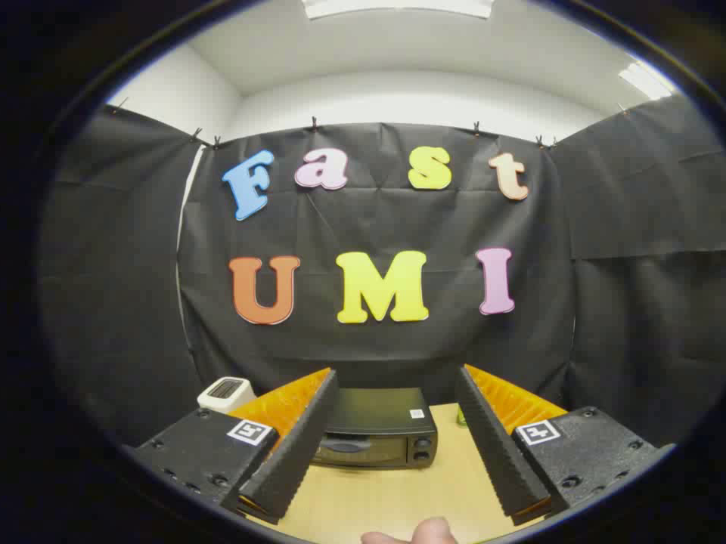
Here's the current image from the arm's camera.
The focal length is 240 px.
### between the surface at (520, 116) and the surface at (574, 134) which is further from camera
The surface at (520, 116)

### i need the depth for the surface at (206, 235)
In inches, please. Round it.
Around 37 inches

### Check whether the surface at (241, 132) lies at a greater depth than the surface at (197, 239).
Yes

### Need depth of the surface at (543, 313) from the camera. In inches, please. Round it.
Around 33 inches

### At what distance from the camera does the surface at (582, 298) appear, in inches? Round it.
Around 30 inches

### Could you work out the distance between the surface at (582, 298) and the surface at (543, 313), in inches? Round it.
Around 9 inches

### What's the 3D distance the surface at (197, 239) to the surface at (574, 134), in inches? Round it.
Around 78 inches

